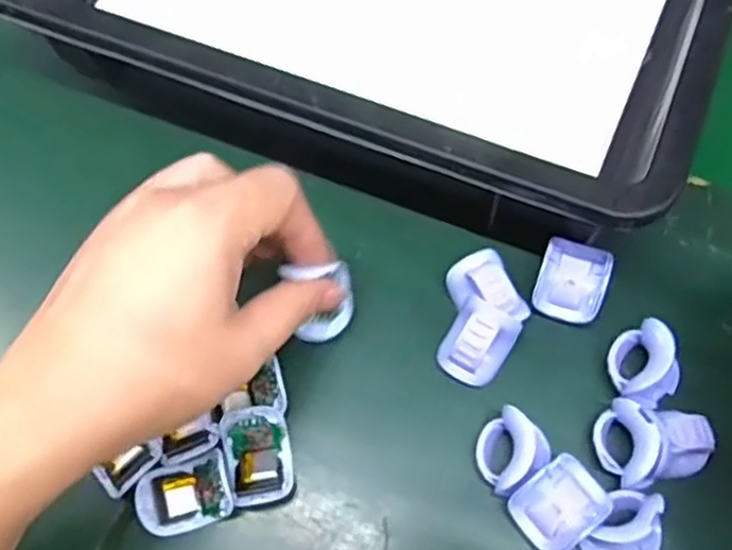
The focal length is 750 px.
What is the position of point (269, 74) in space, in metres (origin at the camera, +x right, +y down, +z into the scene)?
(-0.044, -0.091, 0.341)

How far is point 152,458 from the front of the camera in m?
0.343

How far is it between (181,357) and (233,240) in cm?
4.6

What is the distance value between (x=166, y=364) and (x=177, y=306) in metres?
0.021

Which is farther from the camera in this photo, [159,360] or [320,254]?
[320,254]

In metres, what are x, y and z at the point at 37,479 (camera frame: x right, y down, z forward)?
(-0.110, 0.068, 0.250)

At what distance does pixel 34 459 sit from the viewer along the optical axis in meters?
0.247

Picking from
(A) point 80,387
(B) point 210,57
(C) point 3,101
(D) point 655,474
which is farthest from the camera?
(C) point 3,101

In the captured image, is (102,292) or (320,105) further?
(320,105)

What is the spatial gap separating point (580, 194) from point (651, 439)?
0.354ft

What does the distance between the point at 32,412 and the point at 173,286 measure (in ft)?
0.202

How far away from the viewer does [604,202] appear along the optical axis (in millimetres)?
309

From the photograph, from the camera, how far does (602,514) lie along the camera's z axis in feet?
1.028

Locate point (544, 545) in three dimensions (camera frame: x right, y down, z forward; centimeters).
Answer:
(7.6, 11.4, 31.7)

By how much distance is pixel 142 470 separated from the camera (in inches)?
13.42

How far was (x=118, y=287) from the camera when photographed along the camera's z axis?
259mm

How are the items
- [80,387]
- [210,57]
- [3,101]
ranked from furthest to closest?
[3,101], [210,57], [80,387]

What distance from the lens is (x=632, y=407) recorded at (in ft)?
1.073

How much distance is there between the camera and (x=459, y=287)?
0.362m

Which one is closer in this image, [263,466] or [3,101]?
[263,466]

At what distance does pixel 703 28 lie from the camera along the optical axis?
0.337 meters

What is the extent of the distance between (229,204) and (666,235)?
0.230 m

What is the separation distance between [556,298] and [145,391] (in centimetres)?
19.8
